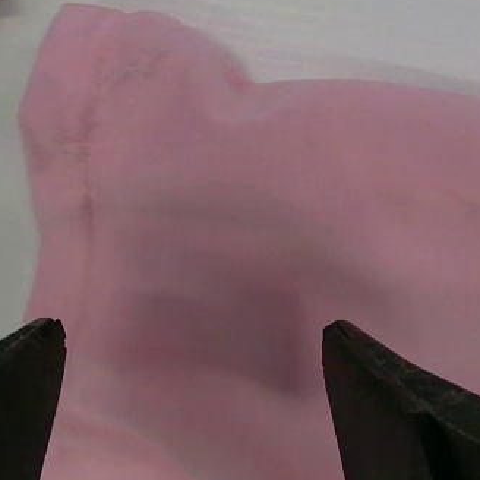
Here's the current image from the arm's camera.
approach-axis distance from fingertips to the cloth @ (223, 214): 4 cm
